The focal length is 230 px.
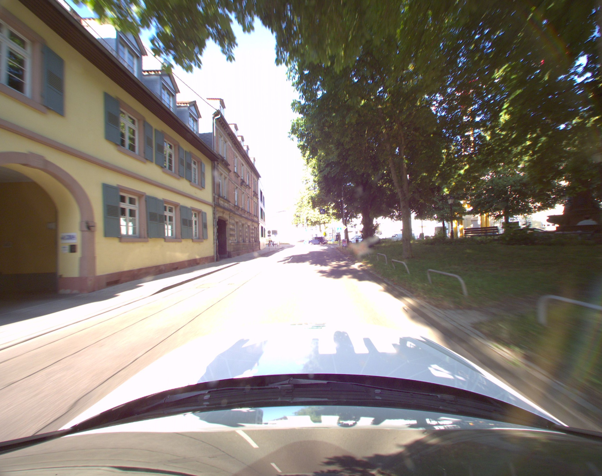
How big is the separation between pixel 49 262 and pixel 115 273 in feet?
7.51

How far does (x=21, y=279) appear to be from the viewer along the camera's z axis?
8.15m

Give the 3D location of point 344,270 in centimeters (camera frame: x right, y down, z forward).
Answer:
(183, 157, 1062)

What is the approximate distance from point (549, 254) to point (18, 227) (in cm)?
1861

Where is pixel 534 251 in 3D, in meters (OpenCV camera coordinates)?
(8.48, 0.54, 8.35)

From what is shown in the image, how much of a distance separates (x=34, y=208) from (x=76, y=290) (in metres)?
3.74

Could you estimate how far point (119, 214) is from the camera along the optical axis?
8.60 m

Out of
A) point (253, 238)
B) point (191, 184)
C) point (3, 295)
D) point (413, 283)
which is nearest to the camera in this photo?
point (413, 283)

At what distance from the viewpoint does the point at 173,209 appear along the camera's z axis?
1254cm

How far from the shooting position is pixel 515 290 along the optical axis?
4831 millimetres

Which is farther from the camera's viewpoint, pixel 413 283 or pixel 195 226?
pixel 195 226

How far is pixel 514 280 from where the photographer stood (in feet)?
18.0

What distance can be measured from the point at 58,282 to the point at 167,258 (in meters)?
3.88

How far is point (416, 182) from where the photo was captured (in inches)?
529

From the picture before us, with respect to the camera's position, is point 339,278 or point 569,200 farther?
point 569,200

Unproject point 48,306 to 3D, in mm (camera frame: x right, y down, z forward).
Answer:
(-6590, 1761, 5787)

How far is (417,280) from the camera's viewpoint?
6.68m

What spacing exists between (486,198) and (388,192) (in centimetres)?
1553

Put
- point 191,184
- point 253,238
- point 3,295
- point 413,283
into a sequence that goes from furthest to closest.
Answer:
point 253,238
point 191,184
point 3,295
point 413,283

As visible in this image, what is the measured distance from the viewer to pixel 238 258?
19.7 m

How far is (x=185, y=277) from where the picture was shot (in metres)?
9.81

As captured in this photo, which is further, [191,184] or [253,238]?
[253,238]

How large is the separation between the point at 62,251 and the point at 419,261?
14.0 m
